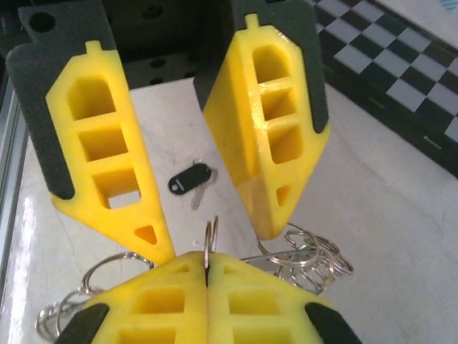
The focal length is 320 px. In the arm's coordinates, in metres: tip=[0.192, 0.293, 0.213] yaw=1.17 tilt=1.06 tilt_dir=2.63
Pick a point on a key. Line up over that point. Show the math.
Key: at (199, 192)
Where the gripper would land: (159, 328)
Gap right in the picture ≈ 0.032 m
Gap up in the picture ≈ 0.123 m
Picture right, in the arm's axes = (cos(yaw), sin(yaw)) = (cos(1.17), sin(1.17)) = (0.390, 0.921)
Picture up, in the arm's axes = (-sin(yaw), cos(yaw)) = (-0.921, 0.390)
Move = gap right * picture right + gap up * picture up = 0.032 * (0.390, 0.921) + 0.123 * (-0.921, 0.390) = (-0.101, 0.077) m
New position = tip + move = (0.192, 0.293) + (-0.101, 0.077) = (0.091, 0.370) m
Distance to move = sqrt((-0.101)^2 + 0.077^2) = 0.127 m
Already lined up (within 0.02 m)? 0.127 >= 0.02, so no
